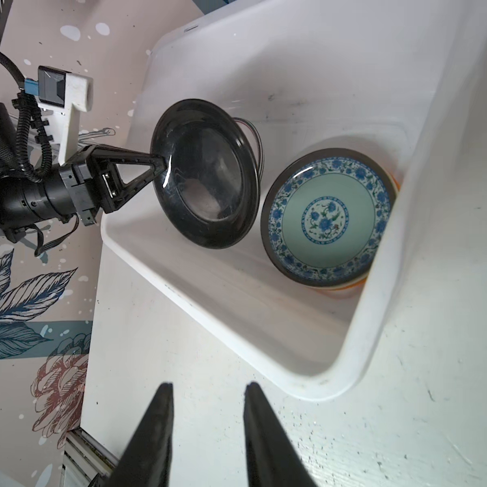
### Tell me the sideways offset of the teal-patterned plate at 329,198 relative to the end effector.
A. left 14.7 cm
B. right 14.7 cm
B

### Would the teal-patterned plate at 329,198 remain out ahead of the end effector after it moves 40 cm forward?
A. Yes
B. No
B

